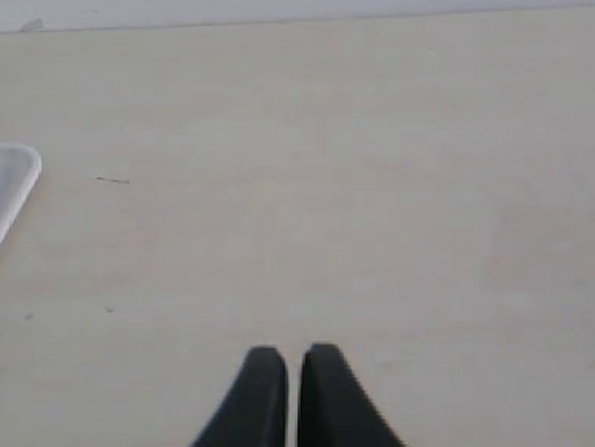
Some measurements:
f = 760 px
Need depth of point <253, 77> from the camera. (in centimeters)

59.1 cm

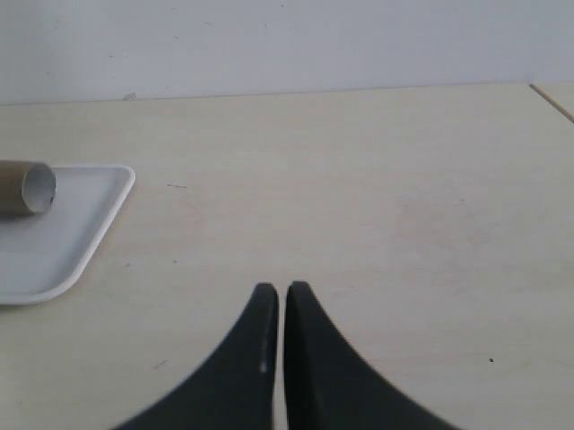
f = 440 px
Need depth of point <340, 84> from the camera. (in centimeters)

68.0 cm

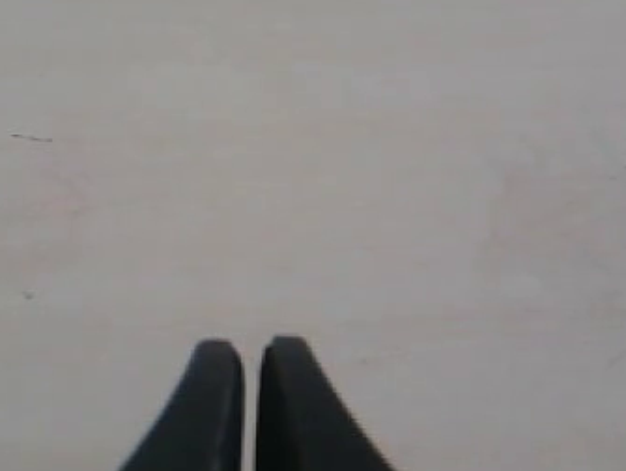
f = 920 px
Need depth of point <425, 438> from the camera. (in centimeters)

32.7 cm

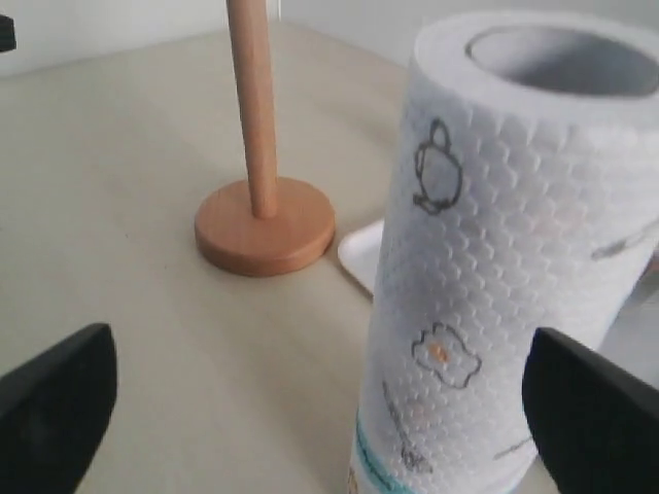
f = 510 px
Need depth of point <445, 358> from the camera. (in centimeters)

16.0 cm

